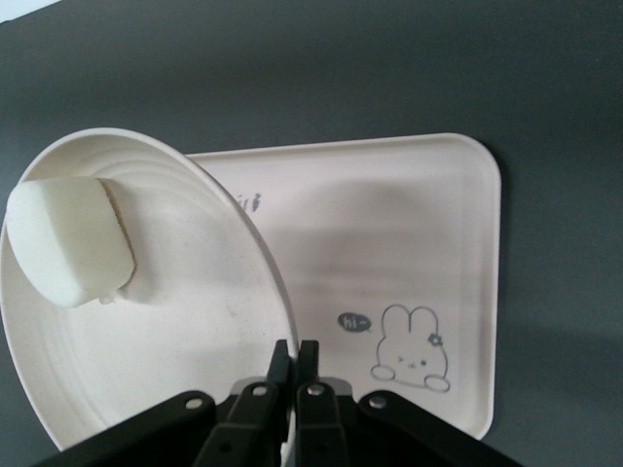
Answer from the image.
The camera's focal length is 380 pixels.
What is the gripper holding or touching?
It appears to be gripping the rim of the round, pale dish.

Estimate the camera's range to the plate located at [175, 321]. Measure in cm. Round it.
20 cm

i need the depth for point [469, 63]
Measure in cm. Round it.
24 cm

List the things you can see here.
Round dish, whitish block, rectangular tray with a bunny drawing, black gripper, dark grey surface

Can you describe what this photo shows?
A black gripper reaches in from the bottom edge and meets the rim of a round, pale dish with a whitish, rounded block in it. The dish overlaps a pale rectangular tray decorated with a cartoon bunny. Both are on a dark grey surface.

